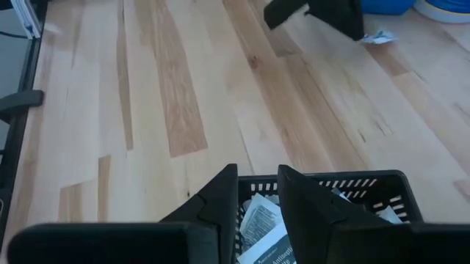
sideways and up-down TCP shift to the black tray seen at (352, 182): Right 9.2 cm, then down 5.9 cm
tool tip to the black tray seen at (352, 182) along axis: 8.6 cm
